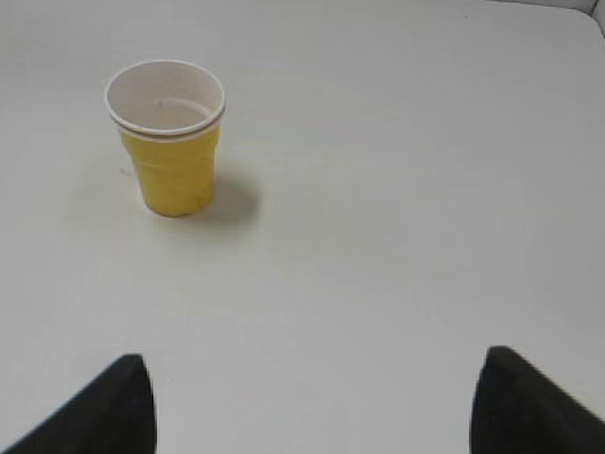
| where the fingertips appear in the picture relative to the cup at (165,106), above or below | below |
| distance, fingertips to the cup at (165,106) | 34 centimeters |
